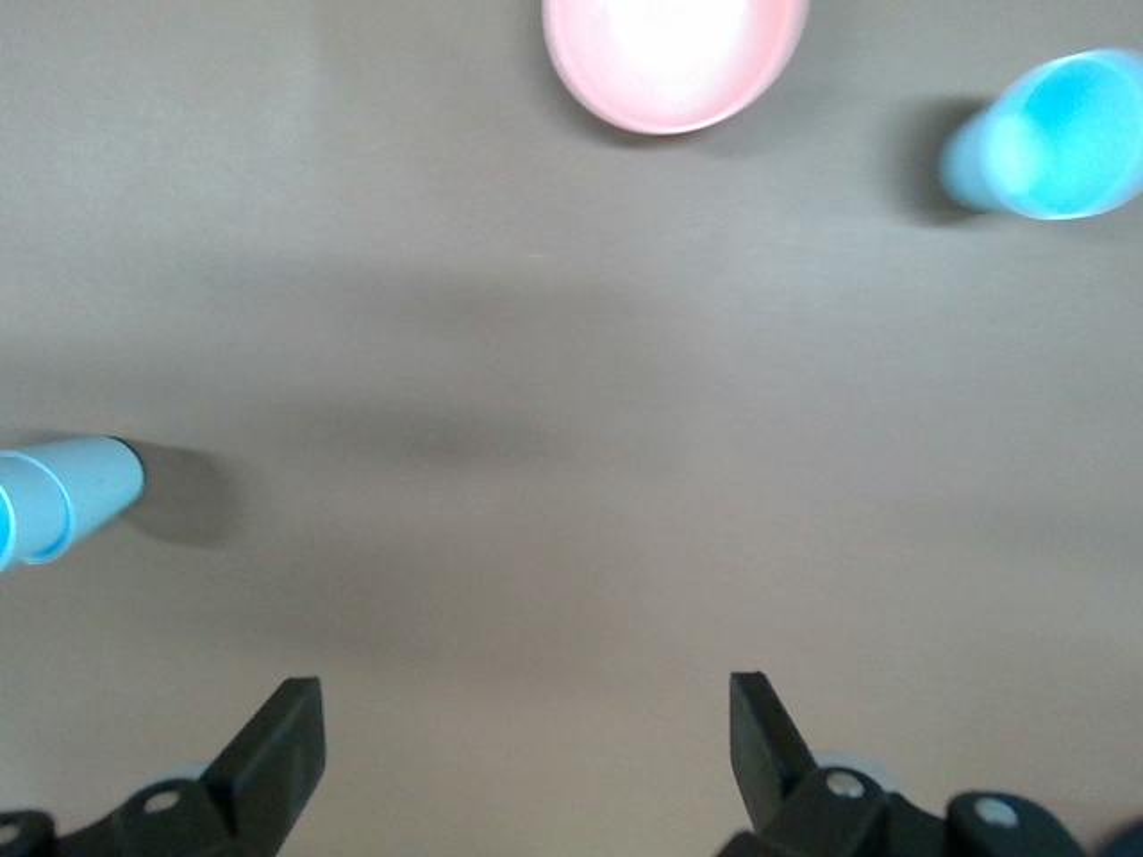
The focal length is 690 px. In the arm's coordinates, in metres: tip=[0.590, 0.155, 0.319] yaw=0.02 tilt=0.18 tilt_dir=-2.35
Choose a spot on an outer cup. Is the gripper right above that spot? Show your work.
Outer cup: at (1054, 152)
Where the gripper would land: (615, 406)
Offset right in the image ~ 0.251 m
Offset up in the image ~ 0.155 m
Image right, in the arm's axes = (cos(yaw), sin(yaw)) = (cos(0.02), sin(0.02)) = (1.000, 0.020)
Image up, in the arm's axes = (-sin(yaw), cos(yaw)) = (-0.020, 1.000)
Move = offset right * image right + offset up * image up = 0.251 * (1.000, 0.020) + 0.155 * (-0.020, 1.000) = (0.248, 0.160) m
Target = tip + move = (0.590, 0.155) + (0.248, 0.160) = (0.838, 0.315) m
Distance to move = sqrt(0.248**2 + 0.160**2) = 0.295 m
Lined up (within 0.02 m)? 0.295 >= 0.02, so no
